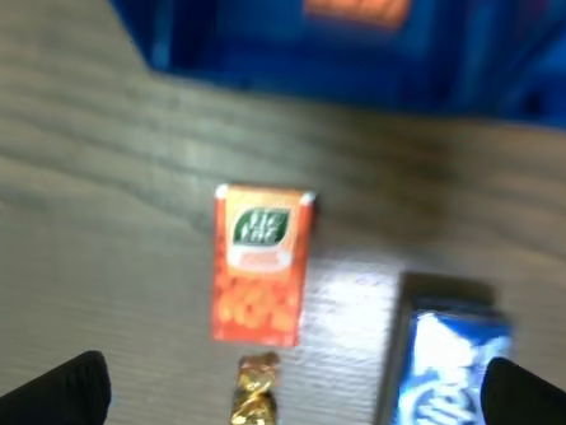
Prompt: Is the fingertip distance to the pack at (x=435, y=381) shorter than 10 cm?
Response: Yes.

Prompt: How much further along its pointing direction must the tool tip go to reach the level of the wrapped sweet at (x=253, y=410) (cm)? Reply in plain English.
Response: The forward distance from the fingertips along the tool axis to the wrapped sweet at (x=253, y=410) is 5.8 cm.

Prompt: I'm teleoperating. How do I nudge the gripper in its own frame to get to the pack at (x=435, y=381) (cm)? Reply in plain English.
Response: The fingertips will meet the pack at (x=435, y=381) after a gripper-frame move of 5.4 cm right, 4.7 cm down and 4.8 cm forward.

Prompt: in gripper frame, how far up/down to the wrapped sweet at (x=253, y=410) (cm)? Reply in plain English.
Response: For the arm to point straight at the wrapped sweet at (x=253, y=410), its up/down shift in the end effector's frame is 8.1 cm down.

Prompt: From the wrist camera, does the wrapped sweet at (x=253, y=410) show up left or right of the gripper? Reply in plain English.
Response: Measured against the claw, the wrapped sweet at (x=253, y=410) lies left.

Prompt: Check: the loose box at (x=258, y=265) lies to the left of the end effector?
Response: Yes.

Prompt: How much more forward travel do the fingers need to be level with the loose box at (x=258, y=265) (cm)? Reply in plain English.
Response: In the pointing direction, the distance still to close between the jaws and the loose box at (x=258, y=265) is 7.3 cm.

